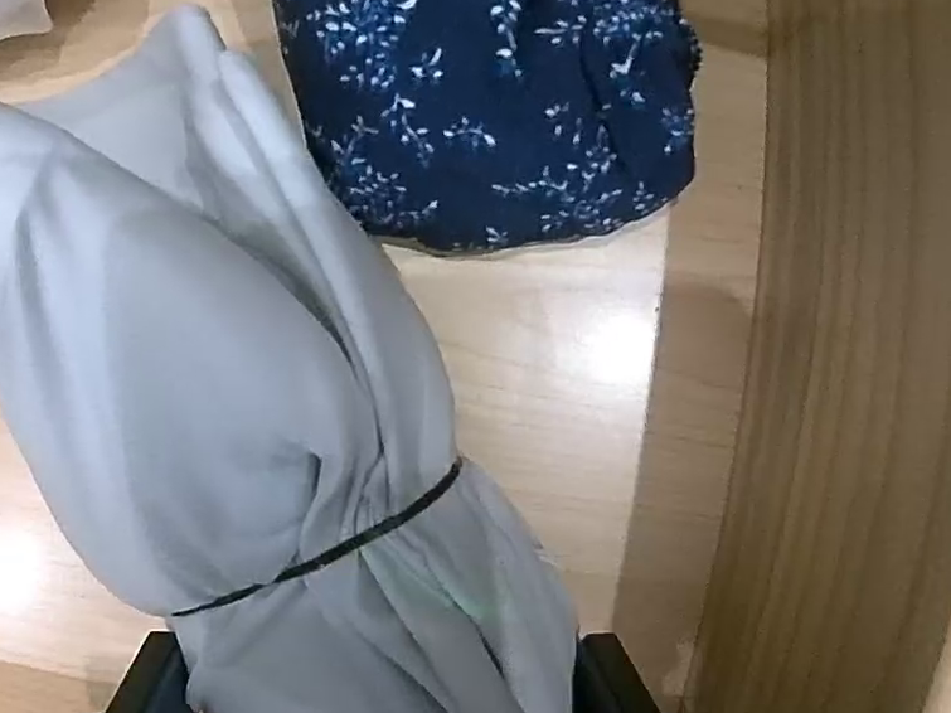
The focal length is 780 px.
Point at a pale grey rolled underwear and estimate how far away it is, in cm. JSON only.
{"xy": [182, 302], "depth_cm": 9.0}
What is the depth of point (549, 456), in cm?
14.1
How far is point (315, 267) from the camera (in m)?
0.102
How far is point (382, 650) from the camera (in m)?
0.098
